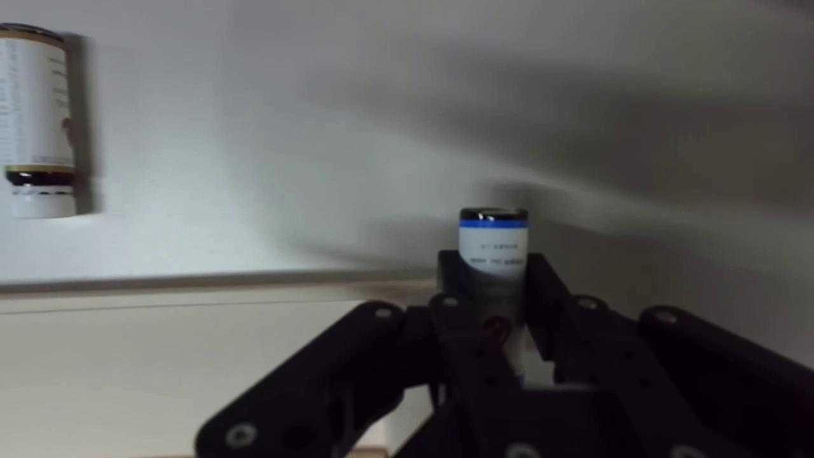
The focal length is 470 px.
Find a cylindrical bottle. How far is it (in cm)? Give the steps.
Pixel: (35, 105)
Opposite edges: (28, 25), (40, 217)
Span in the image = √((40 - 28)² + (217 - 25)²) = 192 px
Actual span ≈ 7.7 cm
Distance from the camera = focal length × actual span / span in the image = 470 × 7.7 / 192 = 18.8 cm
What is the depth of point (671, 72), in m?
0.226
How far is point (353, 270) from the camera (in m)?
0.220
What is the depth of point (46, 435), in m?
0.211
